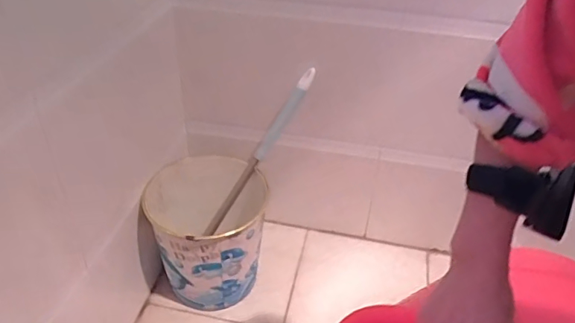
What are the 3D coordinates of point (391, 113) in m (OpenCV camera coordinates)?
(0.229, -0.106, 1.066)

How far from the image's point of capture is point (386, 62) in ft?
3.285

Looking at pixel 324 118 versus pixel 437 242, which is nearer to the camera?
pixel 324 118

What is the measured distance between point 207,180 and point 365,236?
465 millimetres

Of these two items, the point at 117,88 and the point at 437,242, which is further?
the point at 437,242

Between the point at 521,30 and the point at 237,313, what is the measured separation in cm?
90.4

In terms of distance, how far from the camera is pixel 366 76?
101.8 cm

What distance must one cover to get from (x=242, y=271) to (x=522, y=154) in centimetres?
76.5

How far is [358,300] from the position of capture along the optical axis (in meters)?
1.146

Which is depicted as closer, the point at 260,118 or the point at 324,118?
the point at 324,118

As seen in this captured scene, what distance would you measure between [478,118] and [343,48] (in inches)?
25.11

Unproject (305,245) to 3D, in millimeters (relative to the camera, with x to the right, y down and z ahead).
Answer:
(48, 224, 1288)

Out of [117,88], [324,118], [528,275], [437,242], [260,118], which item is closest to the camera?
[528,275]

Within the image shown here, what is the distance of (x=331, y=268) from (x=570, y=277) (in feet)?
2.205

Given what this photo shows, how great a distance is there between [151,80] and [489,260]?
76.6 centimetres

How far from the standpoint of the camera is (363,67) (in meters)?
1.011

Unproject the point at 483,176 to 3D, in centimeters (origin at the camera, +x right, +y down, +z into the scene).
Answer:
(17.3, 1.3, 42.7)

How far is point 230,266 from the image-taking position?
1.007m

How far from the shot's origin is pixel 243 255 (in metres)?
1.010

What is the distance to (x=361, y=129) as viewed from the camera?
3.532 ft

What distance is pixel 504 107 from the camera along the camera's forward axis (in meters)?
0.387

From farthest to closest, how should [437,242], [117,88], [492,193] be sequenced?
1. [437,242]
2. [117,88]
3. [492,193]

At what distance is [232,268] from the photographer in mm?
1021
